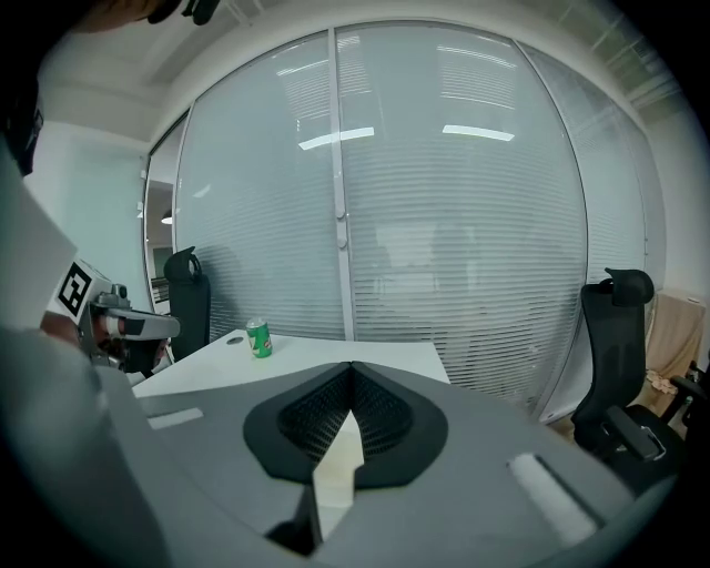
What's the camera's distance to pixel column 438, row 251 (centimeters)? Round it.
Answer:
50 cm
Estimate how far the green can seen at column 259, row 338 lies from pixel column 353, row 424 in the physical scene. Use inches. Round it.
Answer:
14 in
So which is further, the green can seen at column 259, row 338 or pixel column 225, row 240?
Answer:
pixel column 225, row 240
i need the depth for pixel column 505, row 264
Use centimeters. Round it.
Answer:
46 cm
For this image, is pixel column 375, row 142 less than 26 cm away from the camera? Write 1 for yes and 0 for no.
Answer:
0
